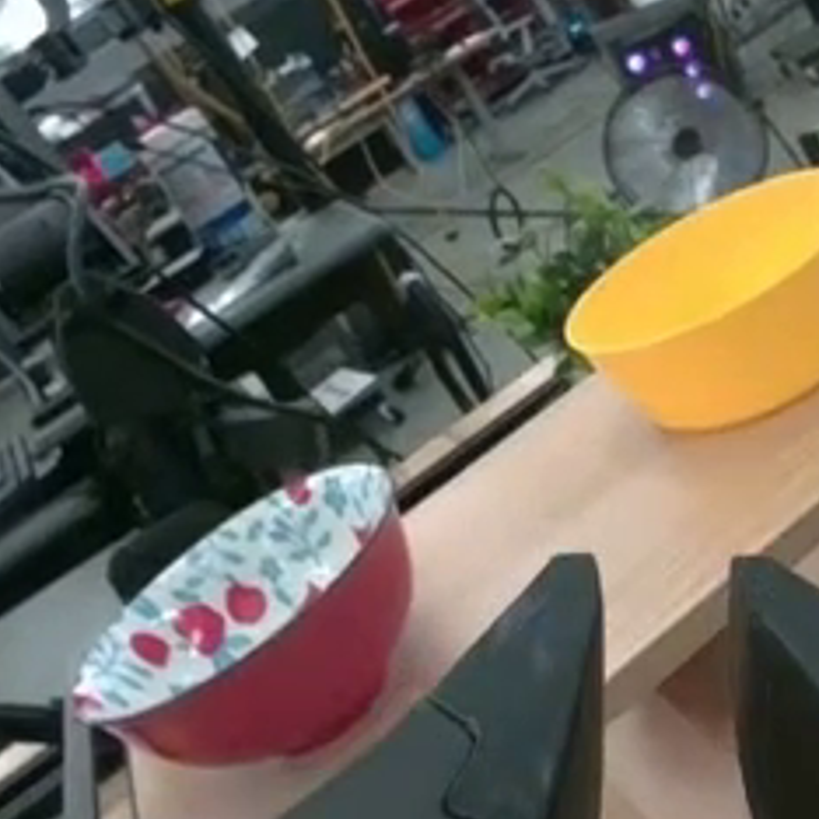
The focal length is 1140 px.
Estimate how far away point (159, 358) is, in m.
0.587
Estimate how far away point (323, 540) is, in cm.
41.1
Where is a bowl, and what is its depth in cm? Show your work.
Position in the image: (236, 670)
Endpoints: (135, 745), (400, 533)
Apparent size = sqrt((400 - 135)**2 + (745 - 533)**2) = 339 px
Physical size ~ 9.6 cm
Depth = focal length * physical size / apparent size = 1140 * 9.6 / 339 = 32.3 cm
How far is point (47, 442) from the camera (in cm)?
128.6
